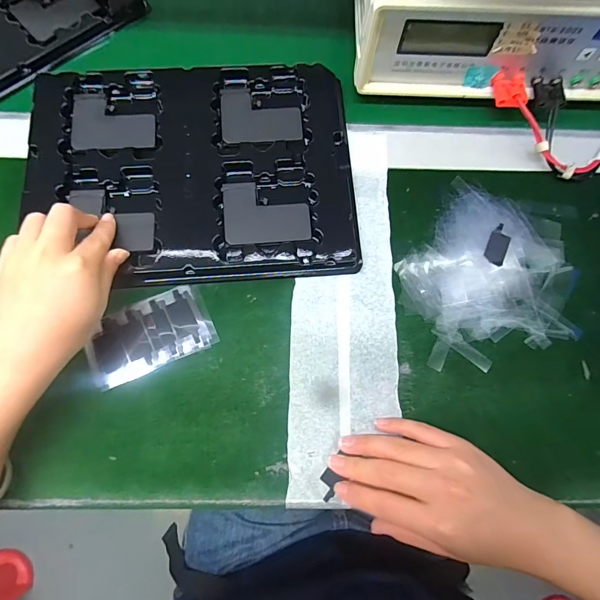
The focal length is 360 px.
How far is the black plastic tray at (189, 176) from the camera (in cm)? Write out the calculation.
Opposite edges: (23, 187), (352, 174)
True size ≈ 30.2 cm
Size in the image = √((352 - 23)² + (187 - 174)²) = 329 px
Distance = focal length · true size / size in the image = 360 · 30.2 / 329 = 33.0 cm
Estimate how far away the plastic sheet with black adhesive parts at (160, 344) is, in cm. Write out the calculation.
Opposite edges: (88, 362), (207, 310)
True size ≈ 10.9 cm
Size in the image = √((207 - 88)² + (362 - 310)²) = 130 px
Distance = focal length · true size / size in the image = 360 · 10.9 / 130 = 30.2 cm
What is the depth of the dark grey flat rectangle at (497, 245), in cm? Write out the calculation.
Opposite edges: (503, 224), (490, 262)
True size ≈ 3.7 cm
Size in the image = √((503 - 490)² + (262 - 224)²) = 40 px
Distance = focal length · true size / size in the image = 360 · 3.7 / 40 = 33.3 cm
